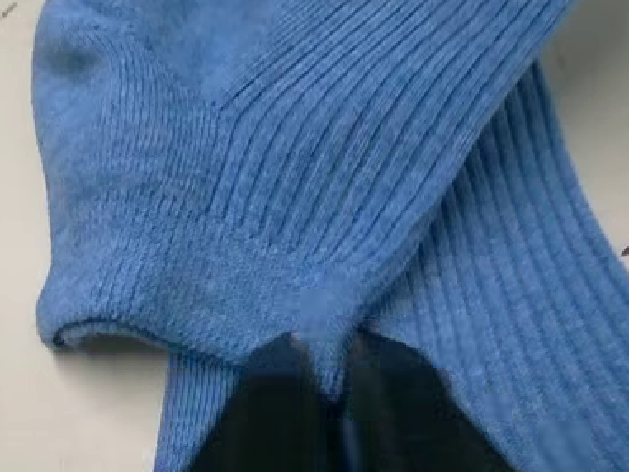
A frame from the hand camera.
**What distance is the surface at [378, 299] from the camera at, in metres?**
0.103 m

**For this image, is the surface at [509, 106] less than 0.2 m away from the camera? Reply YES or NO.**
YES

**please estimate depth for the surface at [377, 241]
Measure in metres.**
0.104 m

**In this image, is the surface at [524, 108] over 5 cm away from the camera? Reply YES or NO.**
YES

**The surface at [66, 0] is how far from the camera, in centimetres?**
12.0 cm

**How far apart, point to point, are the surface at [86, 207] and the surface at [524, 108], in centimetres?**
8.2 cm

